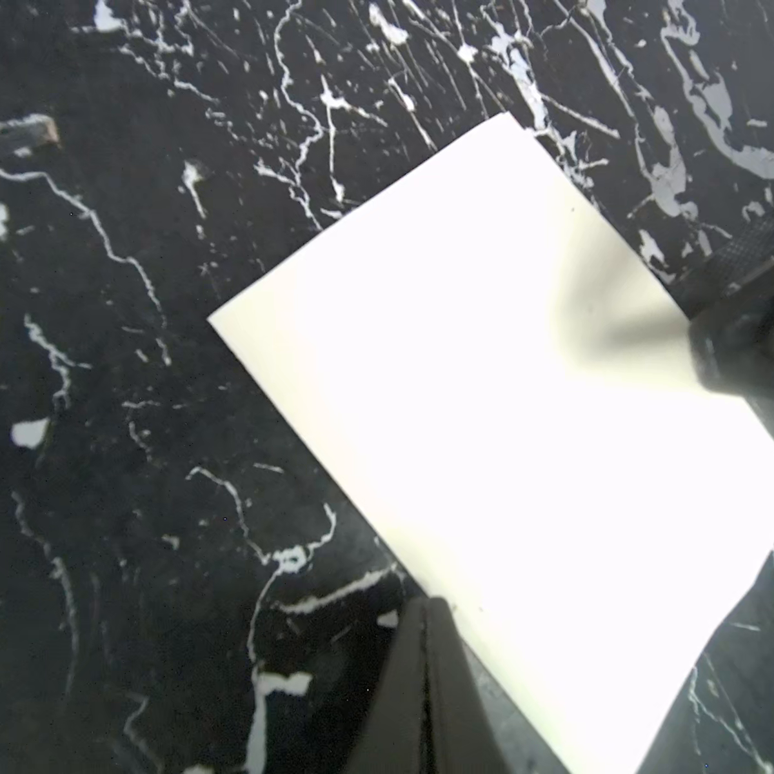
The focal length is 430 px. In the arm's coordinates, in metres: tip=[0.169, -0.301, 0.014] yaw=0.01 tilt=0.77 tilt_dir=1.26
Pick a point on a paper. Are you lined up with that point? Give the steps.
Paper: at (460, 342)
Spot straight below the gripper: (423, 616)
Offset right in the image ≈ 0.010 m
Offset up in the image ≈ 0.062 m
Image right, in the arm's axes = (cos(yaw), sin(yaw)) = (cos(0.01), sin(0.01)) = (1.000, 0.010)
Image up, in the arm's axes = (-sin(yaw), cos(yaw)) = (-0.010, 1.000)
Move = offset right · image right + offset up · image up = 0.010 · (1.000, 0.010) + 0.062 · (-0.010, 1.000) = (0.009, 0.062) m
New position = tip + move = (0.169, -0.301) + (0.009, 0.062) = (0.178, -0.239) m
Length of the move = √(0.009² + 0.062²) = 0.063 m
Lined up (within 0.02 m)? 0.063 ≥ 0.02, so no
